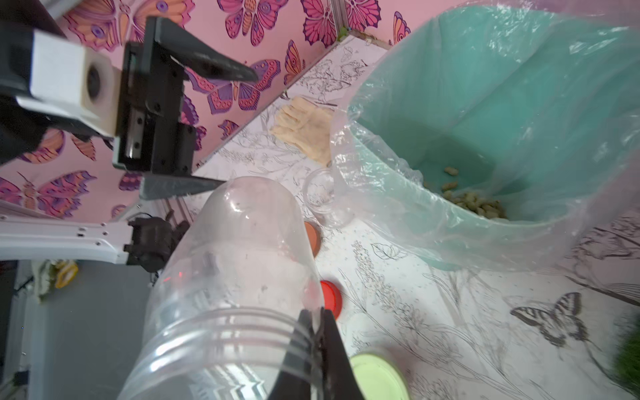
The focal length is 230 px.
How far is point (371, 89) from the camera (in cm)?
24.8
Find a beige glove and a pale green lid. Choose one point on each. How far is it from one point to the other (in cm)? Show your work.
Beige glove: pixel (303, 121), depth ~ 61.4 cm
Pale green lid: pixel (378, 378), depth ~ 24.3 cm
Offset in the image plane ~ 38.7 cm
Depth offset = 61.4 - 24.3 = 37.1 cm
Distance = sqrt(offset in the image plane**2 + depth offset**2) = sqrt(38.7**2 + 37.1**2) = 53.6 cm
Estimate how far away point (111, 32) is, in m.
0.475
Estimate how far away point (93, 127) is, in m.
0.161
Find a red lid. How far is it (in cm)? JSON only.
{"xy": [330, 289], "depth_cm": 39.3}
